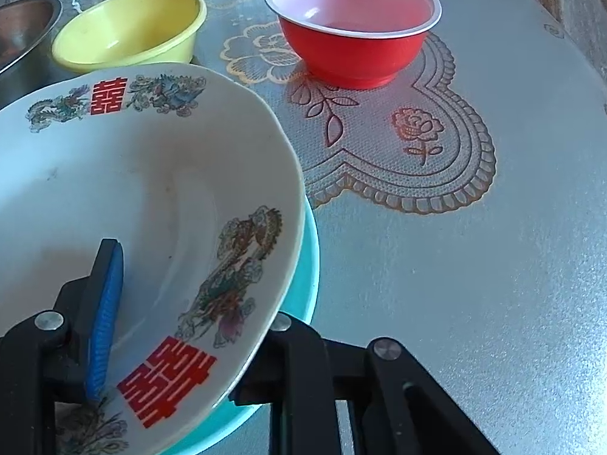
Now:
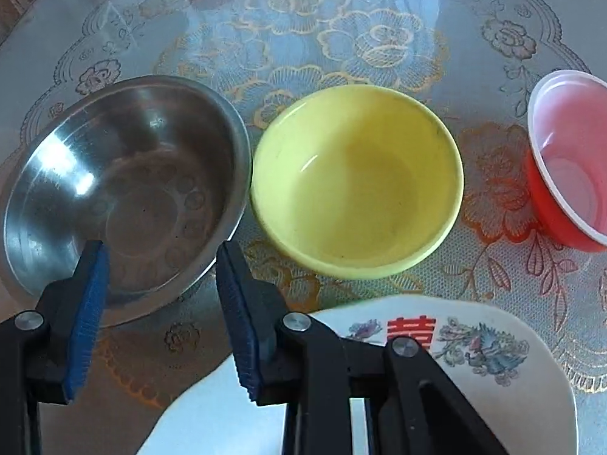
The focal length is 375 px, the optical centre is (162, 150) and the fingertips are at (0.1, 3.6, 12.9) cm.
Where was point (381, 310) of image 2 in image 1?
[93, 79]
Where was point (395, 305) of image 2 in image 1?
[103, 75]
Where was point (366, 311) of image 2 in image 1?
[83, 81]
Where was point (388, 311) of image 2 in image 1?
[97, 78]
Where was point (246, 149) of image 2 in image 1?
[57, 20]
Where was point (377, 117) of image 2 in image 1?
[164, 10]
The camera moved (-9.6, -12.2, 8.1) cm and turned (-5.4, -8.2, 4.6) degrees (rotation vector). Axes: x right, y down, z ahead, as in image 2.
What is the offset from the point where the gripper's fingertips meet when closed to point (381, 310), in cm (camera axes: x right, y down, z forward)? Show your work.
In image 1: (93, 79)
Lens distortion: too large to triangulate
Depth by eye: about 11.7 cm
Right of the camera: about 8.5 cm
Down from the camera: about 6.2 cm
Offset = (right, down, depth) - fingertips = (8.5, 6.2, 11.7) - (0.1, 3.6, 12.9) = (8.4, 2.6, -1.2) cm
Between the fingers? no
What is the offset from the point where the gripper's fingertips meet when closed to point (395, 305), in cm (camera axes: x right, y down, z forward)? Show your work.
In image 1: (103, 75)
Lens distortion: too large to triangulate
Depth by eye: about 11.5 cm
Right of the camera: about 9.0 cm
Down from the camera: about 6.0 cm
Offset = (right, down, depth) - fingertips = (9.0, 6.0, 11.5) - (0.1, 3.6, 12.9) = (8.9, 2.4, -1.4) cm
Between the fingers? no
